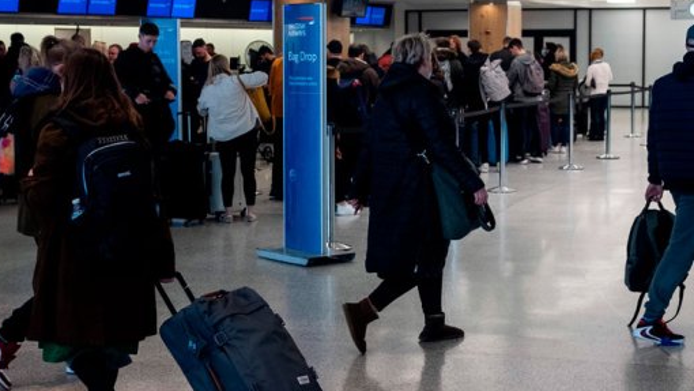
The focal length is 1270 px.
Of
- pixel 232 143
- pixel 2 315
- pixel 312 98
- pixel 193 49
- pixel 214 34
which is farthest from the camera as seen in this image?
pixel 214 34

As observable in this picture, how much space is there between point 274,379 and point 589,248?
19.3 feet

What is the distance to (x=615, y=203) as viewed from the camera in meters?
13.2

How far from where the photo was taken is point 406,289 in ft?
22.0

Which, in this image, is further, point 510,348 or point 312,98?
point 312,98

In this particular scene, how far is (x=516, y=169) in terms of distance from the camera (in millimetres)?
17241

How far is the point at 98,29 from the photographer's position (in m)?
24.6

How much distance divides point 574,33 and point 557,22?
611 millimetres

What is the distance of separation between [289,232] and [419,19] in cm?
2757

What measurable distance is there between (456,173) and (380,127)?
482mm

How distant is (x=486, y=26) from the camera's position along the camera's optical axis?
1124 inches

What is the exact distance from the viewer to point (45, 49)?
8.58 meters

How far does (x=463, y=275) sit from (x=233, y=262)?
1786mm

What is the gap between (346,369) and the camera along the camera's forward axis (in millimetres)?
6339

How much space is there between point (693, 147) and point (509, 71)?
38.8 feet

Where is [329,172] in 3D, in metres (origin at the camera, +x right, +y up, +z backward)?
(-0.13, 0.17, -9.45)

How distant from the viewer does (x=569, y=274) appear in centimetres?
900

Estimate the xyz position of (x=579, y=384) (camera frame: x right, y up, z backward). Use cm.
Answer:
(110, -89, -602)

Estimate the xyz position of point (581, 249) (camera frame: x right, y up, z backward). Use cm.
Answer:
(186, -43, -1010)

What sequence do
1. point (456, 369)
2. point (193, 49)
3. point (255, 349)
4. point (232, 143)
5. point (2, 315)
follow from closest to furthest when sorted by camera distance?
point (255, 349), point (456, 369), point (2, 315), point (232, 143), point (193, 49)

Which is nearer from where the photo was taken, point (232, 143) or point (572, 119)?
point (232, 143)

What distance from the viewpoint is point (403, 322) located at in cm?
747

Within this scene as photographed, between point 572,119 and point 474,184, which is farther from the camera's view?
point 572,119
